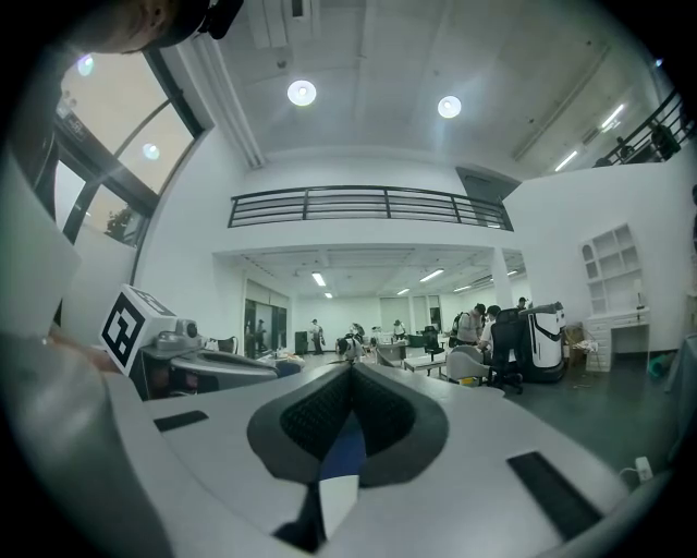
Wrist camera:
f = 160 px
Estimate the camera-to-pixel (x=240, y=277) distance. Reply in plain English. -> It's 11.6ft away.
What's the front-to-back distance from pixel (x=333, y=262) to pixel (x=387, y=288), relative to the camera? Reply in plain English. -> 7.8ft farther.
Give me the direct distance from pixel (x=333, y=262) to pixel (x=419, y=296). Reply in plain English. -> That's roughly 15.3ft.
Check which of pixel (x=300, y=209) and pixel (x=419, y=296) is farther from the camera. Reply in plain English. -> Pixel (x=419, y=296) is further away.
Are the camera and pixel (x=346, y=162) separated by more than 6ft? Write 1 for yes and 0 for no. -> 1
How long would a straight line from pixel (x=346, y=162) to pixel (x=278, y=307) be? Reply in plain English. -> Looks like 18.2ft.
